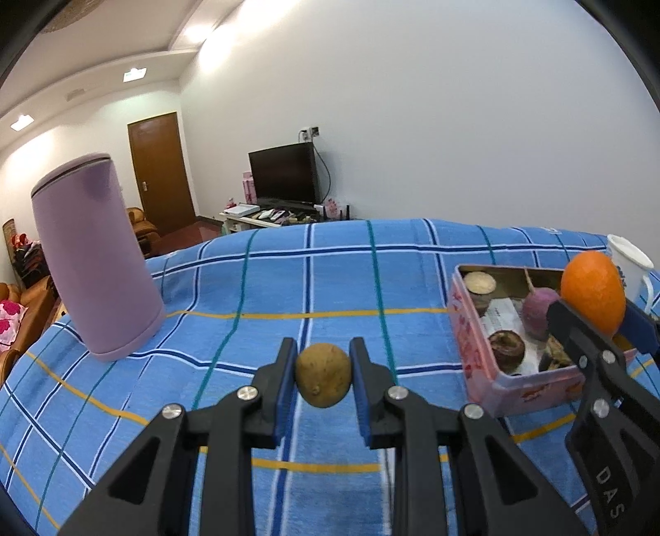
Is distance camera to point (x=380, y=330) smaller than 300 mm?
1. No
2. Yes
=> 2. Yes
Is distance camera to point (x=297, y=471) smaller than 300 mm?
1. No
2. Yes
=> 2. Yes
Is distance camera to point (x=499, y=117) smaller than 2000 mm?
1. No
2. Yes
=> 2. Yes
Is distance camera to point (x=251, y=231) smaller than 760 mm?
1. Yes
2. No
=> 1. Yes
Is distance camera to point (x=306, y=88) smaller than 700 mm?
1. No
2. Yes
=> 1. No
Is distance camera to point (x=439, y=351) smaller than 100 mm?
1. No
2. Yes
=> 1. No
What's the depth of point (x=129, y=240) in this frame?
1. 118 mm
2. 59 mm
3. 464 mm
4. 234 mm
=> 4. 234 mm
